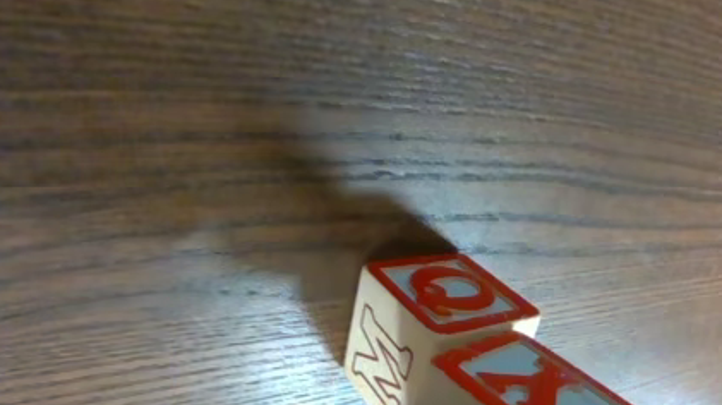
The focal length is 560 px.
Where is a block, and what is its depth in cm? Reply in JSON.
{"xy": [433, 302], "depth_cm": 11.4}
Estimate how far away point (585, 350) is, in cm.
20.2
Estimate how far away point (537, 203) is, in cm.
14.7
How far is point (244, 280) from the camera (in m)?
0.111
